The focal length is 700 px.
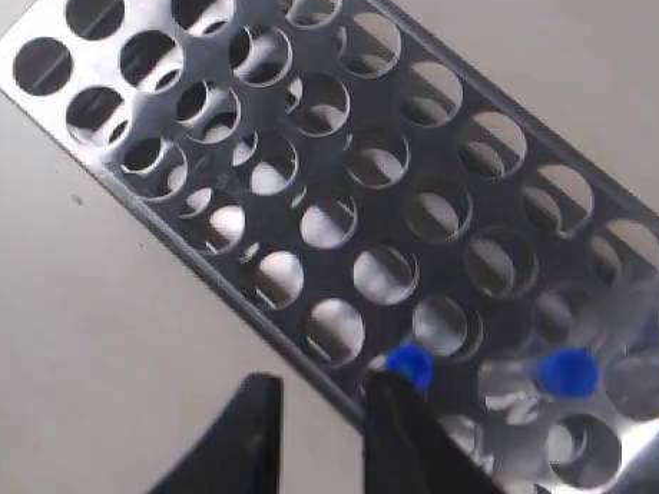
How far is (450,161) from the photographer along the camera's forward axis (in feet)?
0.743

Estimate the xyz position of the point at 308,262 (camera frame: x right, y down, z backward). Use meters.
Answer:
(-0.007, 0.005, -0.226)

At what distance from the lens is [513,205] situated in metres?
0.222

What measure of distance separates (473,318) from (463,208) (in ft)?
0.115

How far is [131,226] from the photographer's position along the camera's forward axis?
31.9 centimetres

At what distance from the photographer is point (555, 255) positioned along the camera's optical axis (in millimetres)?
219

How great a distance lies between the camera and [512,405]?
216mm

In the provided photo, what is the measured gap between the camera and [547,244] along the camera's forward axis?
0.220 metres

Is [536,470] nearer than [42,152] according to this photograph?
Yes

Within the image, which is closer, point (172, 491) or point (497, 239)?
point (172, 491)

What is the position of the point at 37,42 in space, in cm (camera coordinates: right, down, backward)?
(-9.9, -7.0, -24.0)

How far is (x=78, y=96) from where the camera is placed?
0.778 ft

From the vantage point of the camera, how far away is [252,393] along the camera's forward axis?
106mm

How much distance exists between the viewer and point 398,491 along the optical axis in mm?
93

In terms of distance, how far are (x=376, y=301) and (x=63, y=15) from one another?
0.143 m

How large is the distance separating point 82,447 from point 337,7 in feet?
0.697

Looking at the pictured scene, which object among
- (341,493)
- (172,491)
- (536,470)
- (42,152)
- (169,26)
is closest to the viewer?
(172,491)

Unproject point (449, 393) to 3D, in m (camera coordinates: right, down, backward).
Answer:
(0.037, 0.045, -0.218)

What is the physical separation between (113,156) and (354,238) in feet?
0.275

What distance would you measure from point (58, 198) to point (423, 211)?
18.1 cm

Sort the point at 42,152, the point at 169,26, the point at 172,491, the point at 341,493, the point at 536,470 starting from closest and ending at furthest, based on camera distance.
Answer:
the point at 172,491 → the point at 536,470 → the point at 169,26 → the point at 341,493 → the point at 42,152

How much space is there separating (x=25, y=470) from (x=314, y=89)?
20.9 cm

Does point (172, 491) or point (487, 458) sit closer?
point (172, 491)
